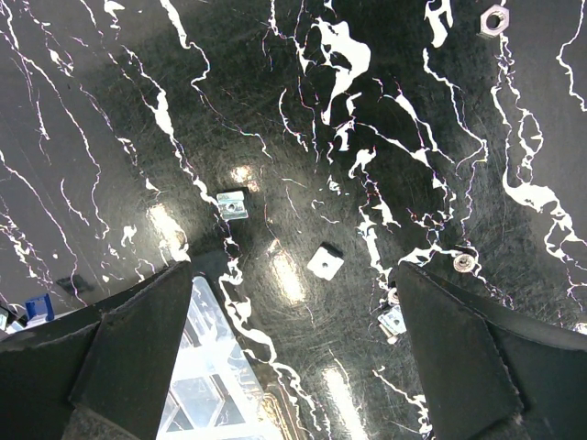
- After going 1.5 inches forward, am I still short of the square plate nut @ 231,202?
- Yep
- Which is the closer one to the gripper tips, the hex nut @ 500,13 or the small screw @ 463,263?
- The small screw
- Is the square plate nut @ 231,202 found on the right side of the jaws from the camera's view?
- Nope
